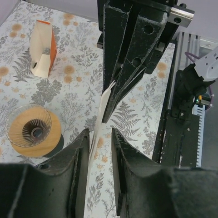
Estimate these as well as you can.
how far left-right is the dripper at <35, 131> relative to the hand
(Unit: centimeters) About 16.1 cm to the left, I think.
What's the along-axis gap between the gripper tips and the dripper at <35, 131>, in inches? 6.2 in ahead.
